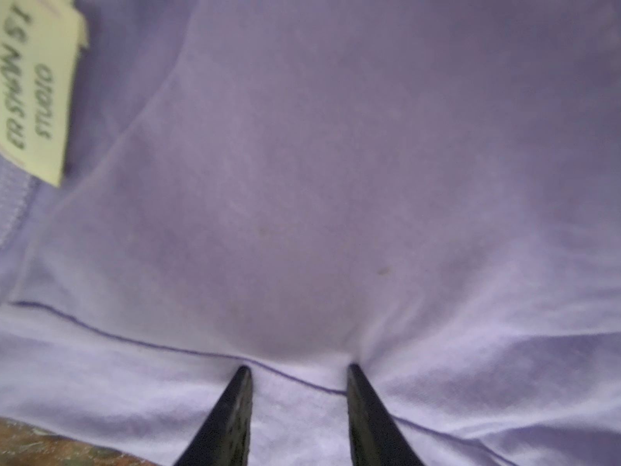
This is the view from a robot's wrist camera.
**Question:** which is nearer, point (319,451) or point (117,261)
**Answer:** The nearer one is point (117,261).

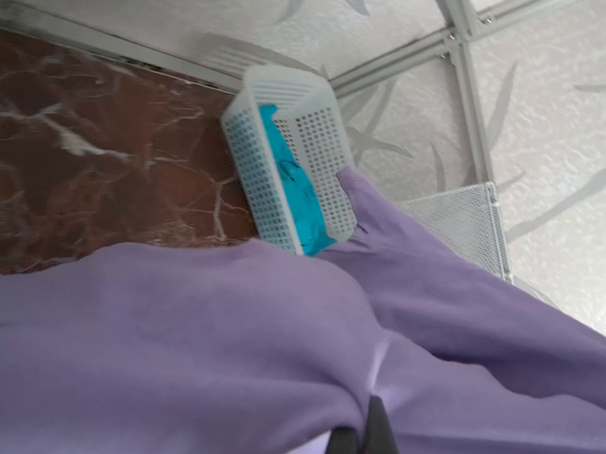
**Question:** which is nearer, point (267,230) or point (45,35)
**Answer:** The nearer one is point (45,35).

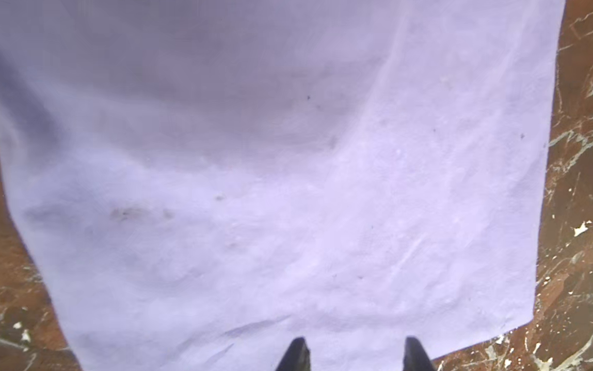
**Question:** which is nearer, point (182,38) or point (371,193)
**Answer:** The nearer one is point (182,38).

